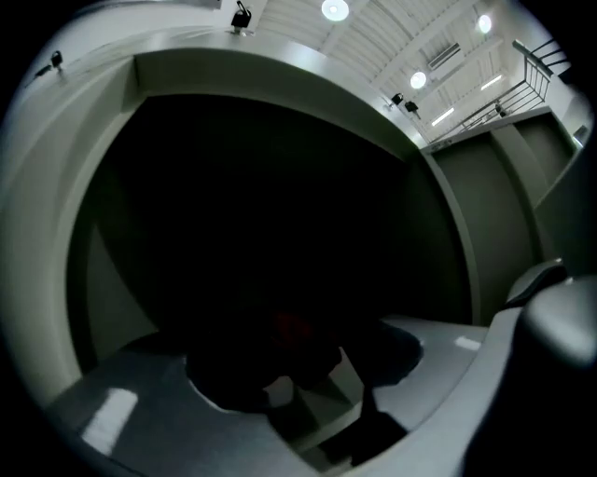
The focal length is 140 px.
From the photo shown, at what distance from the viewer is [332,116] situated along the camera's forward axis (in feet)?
0.256

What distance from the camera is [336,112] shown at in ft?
0.248

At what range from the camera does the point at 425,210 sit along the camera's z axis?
0.402 ft

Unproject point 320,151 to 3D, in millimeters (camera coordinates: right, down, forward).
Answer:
(18, -75, 112)

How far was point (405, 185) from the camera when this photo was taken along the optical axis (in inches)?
5.51

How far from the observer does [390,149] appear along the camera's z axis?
111 millimetres

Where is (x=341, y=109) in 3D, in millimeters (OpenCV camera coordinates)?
(28, -87, 75)

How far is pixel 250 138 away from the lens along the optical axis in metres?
0.086

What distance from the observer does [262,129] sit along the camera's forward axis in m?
0.081

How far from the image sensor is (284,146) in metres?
0.101

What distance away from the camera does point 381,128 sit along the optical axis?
0.091 metres

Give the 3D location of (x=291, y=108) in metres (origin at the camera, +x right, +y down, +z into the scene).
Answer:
(-0.005, -0.078, 0.068)
